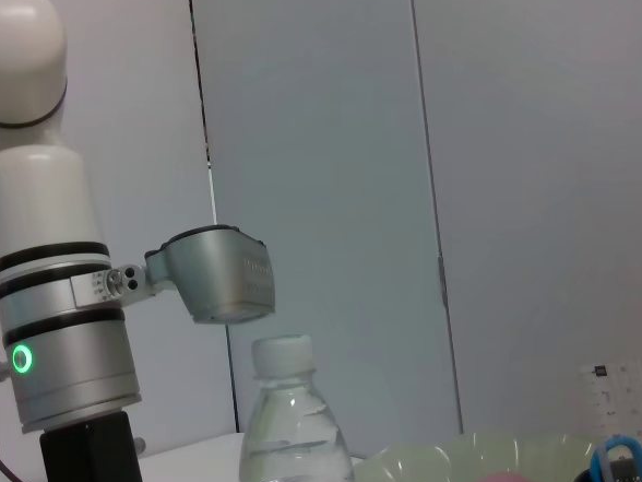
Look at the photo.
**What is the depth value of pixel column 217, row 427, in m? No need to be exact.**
0.91

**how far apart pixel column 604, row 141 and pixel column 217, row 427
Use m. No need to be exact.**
0.63

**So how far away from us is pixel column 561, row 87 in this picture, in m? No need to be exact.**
0.53

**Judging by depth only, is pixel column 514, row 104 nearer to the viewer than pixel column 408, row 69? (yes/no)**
yes

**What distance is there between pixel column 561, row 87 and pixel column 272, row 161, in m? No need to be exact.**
0.39

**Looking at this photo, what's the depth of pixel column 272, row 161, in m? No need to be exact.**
0.82

